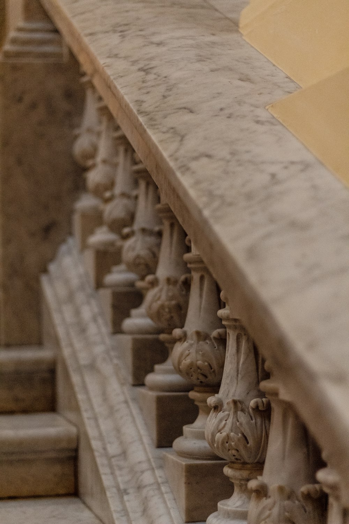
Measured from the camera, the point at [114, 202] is 362 centimetres away.
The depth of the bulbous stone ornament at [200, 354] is 277 centimetres.
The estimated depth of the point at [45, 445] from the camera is 333 centimetres.
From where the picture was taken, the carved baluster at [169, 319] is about 305 centimetres away.
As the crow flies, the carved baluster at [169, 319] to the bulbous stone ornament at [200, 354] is 29 centimetres.
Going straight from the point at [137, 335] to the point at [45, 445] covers 40 centimetres.
